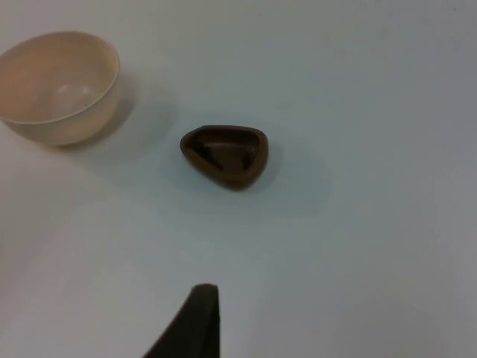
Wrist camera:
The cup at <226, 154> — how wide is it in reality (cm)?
approximately 8.9 centimetres

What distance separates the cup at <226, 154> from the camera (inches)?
approximately 19.3 inches

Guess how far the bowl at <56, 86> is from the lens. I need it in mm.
approximately 549 millimetres

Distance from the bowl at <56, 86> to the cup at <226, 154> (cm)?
approximately 23.0 centimetres

